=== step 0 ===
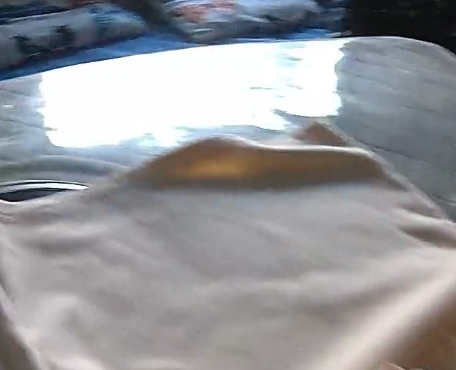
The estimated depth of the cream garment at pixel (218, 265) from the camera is 30.2 centimetres.
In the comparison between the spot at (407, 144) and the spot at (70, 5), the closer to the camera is the spot at (407, 144).
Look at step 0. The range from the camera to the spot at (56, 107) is 48.2 centimetres.
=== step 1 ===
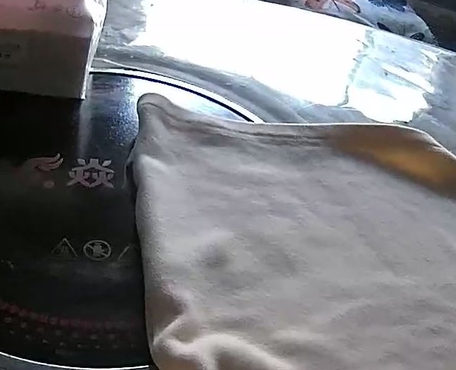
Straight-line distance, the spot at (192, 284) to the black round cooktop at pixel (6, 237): 8.8 centimetres.
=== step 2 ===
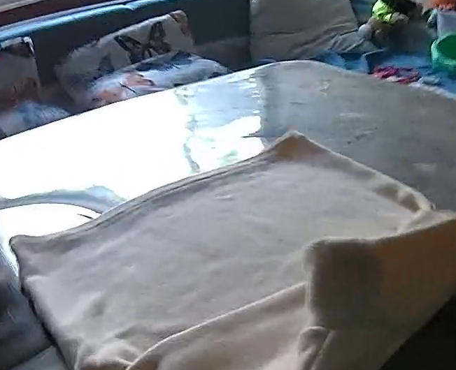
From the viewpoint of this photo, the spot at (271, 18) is 237.7 centimetres away.
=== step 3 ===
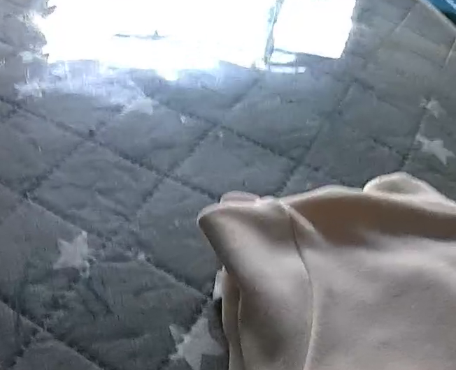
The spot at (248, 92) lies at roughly 34.6 centimetres from the camera.
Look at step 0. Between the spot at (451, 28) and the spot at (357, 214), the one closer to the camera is the spot at (357, 214).
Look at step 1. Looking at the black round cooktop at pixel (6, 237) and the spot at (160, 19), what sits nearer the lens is the black round cooktop at pixel (6, 237).
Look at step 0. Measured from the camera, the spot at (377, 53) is 65.1 centimetres away.
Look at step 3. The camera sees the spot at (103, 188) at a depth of 26.7 centimetres.
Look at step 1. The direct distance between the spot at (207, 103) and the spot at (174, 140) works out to 6.8 centimetres.
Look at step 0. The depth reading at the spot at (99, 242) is 31.8 centimetres.
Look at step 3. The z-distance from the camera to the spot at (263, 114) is 33.0 centimetres.
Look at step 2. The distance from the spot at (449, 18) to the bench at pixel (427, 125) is 181.0 centimetres.
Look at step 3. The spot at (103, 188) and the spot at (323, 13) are 29.9 centimetres apart.
